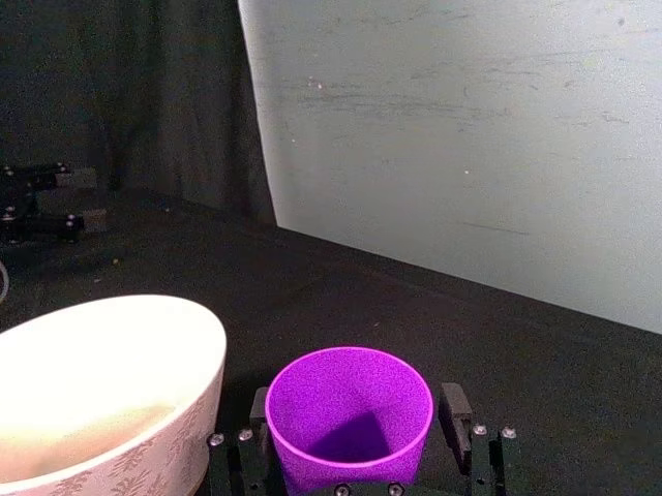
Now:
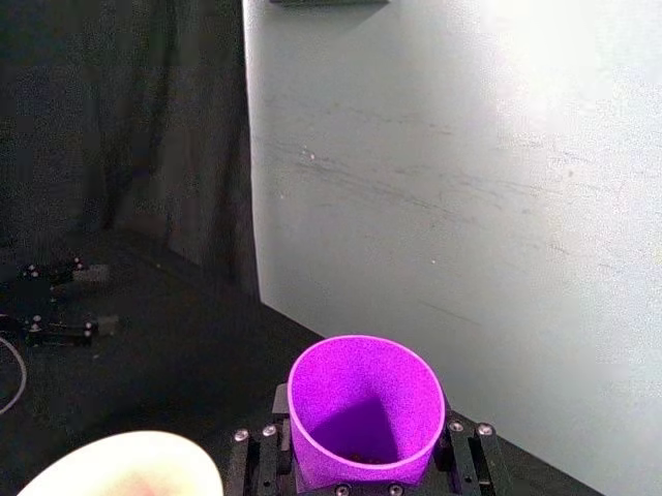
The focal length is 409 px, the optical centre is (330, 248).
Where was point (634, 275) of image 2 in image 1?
out of view
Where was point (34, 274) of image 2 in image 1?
[9, 173]
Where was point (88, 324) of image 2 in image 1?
[71, 216]
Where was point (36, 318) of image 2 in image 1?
[9, 209]
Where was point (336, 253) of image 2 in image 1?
[357, 189]
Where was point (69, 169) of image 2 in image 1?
[67, 129]
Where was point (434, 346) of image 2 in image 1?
[478, 270]
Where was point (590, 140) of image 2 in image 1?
out of view
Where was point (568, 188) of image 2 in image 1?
[619, 41]
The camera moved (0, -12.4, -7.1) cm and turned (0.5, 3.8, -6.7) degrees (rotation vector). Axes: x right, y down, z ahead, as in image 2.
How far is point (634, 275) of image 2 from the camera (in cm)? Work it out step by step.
Same point in image 1: out of view, so can't triangulate
Depth ≈ 57.9 cm
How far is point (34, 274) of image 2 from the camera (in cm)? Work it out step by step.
Same point in image 1: (9, 173)
Lens distortion: small
Without the rotation = (9, 173) rotated by (-0.5, -3.8, 6.7) degrees = (-25, 132)
Parallax in y = 132 − 274 = -142 px
Pixels from centre = 132 − 248 = -116 px
Depth = (focal length × move down − pixels from centre × move ahead) / parallax = (409 × (-12.4) − (-116) × (-7.1)) / (-142) = (-5071.6 − 823.6) / (-142) = -5895.2 / (-142) = 41.5 cm
